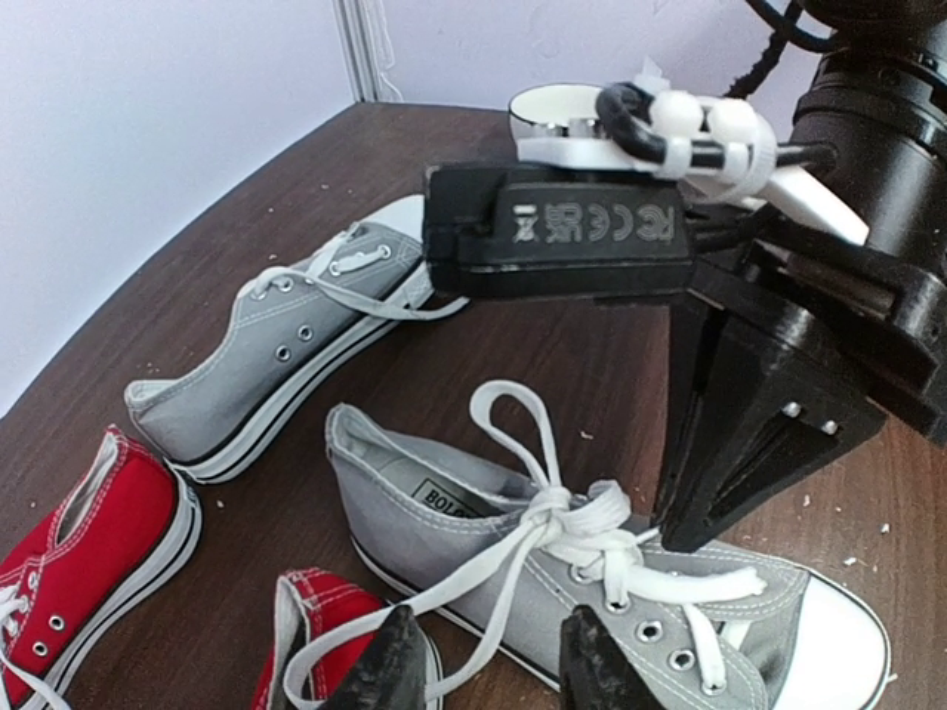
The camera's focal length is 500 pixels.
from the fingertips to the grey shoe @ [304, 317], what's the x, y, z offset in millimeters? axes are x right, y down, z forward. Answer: [-102, -82, 170]
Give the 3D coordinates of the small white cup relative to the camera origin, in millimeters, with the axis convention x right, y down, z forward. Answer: [49, -235, 407]
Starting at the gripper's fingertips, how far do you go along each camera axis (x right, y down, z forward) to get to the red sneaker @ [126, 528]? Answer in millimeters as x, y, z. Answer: [-175, 24, 97]
